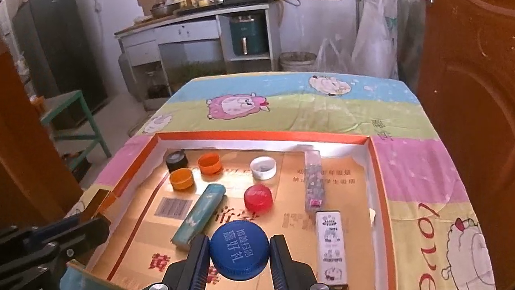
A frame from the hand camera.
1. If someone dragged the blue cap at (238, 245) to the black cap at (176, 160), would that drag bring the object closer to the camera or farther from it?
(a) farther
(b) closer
a
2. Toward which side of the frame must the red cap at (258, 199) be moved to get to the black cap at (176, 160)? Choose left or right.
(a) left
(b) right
a
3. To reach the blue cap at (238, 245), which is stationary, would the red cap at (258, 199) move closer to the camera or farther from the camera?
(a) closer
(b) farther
a
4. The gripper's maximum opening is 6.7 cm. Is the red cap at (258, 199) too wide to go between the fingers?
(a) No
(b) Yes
a
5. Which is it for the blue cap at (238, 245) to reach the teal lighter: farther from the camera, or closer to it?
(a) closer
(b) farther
b
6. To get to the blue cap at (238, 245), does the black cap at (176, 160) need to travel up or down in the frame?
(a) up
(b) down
b
